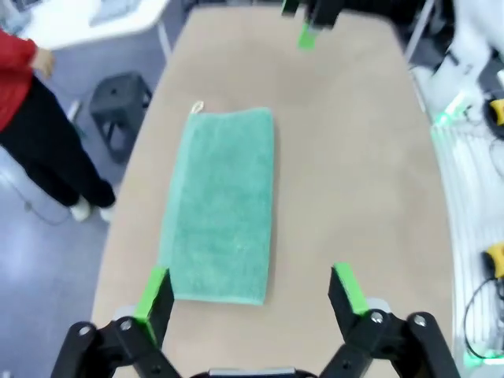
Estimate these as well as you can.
the black stool at (122, 103) is the destination; in depth from the camera, the towel at (221, 205) goes farther
The way the black stool at (122, 103) must go, vertically in the frame, to land at the towel at (221, 205) is down.
Horizontally in the image, the black stool at (122, 103) is, relative to the towel at (221, 205), to the left.
